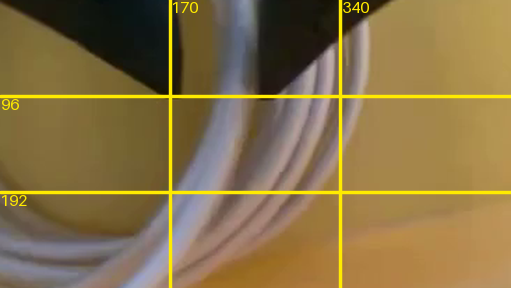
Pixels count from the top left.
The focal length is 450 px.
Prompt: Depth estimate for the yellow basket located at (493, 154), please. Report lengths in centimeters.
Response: Somewhere near 15.8 centimetres.

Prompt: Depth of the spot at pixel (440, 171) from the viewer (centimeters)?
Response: Its depth is about 15.6 centimetres.

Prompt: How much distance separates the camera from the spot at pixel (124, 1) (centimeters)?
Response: About 7.3 centimetres from the camera.

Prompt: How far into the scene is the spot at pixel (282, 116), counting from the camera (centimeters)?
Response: The spot at pixel (282, 116) sits about 12.1 centimetres away.

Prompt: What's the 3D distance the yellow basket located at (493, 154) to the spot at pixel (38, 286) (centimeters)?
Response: Around 14.9 centimetres, point to point.

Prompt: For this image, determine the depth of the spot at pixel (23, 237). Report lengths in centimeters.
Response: Around 12.2 centimetres.

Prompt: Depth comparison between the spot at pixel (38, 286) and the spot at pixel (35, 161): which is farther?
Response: The farther one is the spot at pixel (35, 161).

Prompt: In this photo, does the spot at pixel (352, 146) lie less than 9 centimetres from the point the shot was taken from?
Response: Nope

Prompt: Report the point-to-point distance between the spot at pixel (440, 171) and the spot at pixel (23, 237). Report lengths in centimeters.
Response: About 13.2 centimetres apart.

